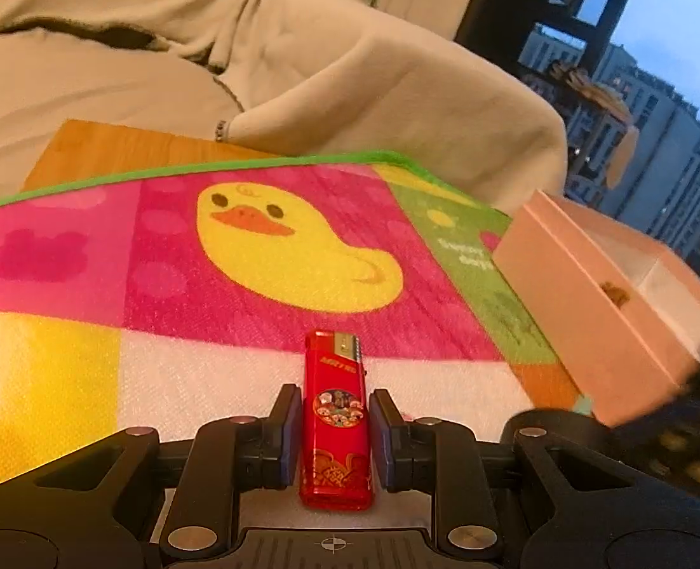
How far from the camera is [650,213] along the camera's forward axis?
6.943ft

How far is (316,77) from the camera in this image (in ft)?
1.169

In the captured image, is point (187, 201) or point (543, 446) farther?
point (187, 201)

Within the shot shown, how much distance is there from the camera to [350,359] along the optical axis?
0.516ft

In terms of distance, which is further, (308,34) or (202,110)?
(202,110)

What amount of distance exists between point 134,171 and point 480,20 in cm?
68.5

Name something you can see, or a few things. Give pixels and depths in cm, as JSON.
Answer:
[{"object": "red lighter", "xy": [335, 418], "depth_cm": 13.7}, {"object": "beige blanket", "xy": [77, 19], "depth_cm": 67.3}, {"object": "duck-print mat", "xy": [267, 246], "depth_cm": 24.8}, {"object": "pink box", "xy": [583, 298], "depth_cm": 26.5}]

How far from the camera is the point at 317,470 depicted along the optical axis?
0.122 m

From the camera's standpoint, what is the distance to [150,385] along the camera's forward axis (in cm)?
14.8

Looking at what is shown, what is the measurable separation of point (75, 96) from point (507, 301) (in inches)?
20.75

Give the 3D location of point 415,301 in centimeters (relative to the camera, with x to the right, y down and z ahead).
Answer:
(3.6, 1.0, 26.5)

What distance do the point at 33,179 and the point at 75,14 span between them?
70.4cm

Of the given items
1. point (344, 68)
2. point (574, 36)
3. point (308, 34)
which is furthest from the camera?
point (574, 36)

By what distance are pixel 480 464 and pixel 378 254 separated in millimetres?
215

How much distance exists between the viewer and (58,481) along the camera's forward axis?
6.8 cm

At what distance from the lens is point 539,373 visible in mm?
256

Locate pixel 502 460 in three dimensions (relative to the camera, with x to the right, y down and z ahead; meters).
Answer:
(0.031, 0.036, 0.090)

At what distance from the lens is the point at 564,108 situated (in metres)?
2.394
